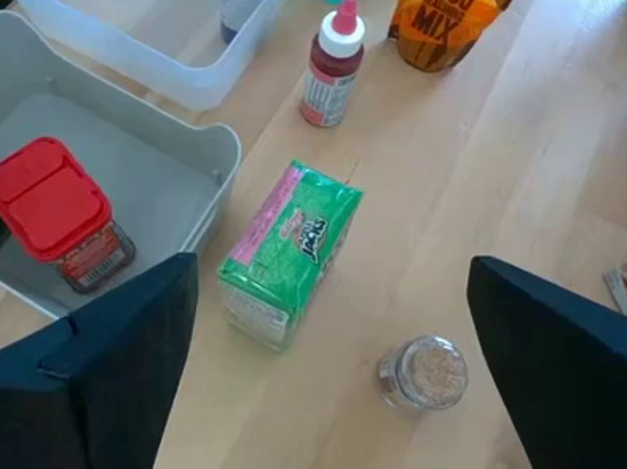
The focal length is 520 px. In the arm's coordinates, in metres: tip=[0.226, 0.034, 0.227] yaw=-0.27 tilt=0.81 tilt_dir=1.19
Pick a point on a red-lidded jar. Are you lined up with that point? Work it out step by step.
Red-lidded jar: at (50, 203)
Where the gripper would land if lowered straight down: (258, 384)
Offset right in the picture: about -0.117 m
Offset up in the picture: about 0.080 m
Picture right, in the arm's axes = (cos(yaw), sin(yaw)) = (cos(-0.27), sin(-0.27)) = (0.964, -0.267)
Picture up, in the arm's axes = (-sin(yaw), cos(yaw)) = (0.267, 0.964)
Move = offset right * picture right + offset up * picture up = -0.117 * (0.964, -0.267) + 0.080 * (0.267, 0.964) = (-0.091, 0.108) m
New position = tip + move = (0.226, 0.034) + (-0.091, 0.108) = (0.135, 0.142) m
Length of the move = sqrt((-0.091)^2 + 0.108^2) = 0.141 m
Lined up (within 0.02 m)? 0.141 >= 0.02, so no
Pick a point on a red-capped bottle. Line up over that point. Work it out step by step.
Red-capped bottle: at (337, 45)
Where the gripper would land if lowered straight down: (258, 384)
Offset right in the picture: about 0.037 m
Offset up in the picture: about 0.188 m
Picture right, in the arm's axes = (cos(yaw), sin(yaw)) = (cos(-0.27), sin(-0.27)) = (0.964, -0.267)
Picture up, in the arm's axes = (-sin(yaw), cos(yaw)) = (0.267, 0.964)
Move = offset right * picture right + offset up * picture up = 0.037 * (0.964, -0.267) + 0.188 * (0.267, 0.964) = (0.086, 0.171) m
New position = tip + move = (0.226, 0.034) + (0.086, 0.171) = (0.312, 0.205) m
Length of the move = sqrt(0.086^2 + 0.171^2) = 0.191 m
Lined up before the move (within 0.02 m)? 0.191 >= 0.02, so no
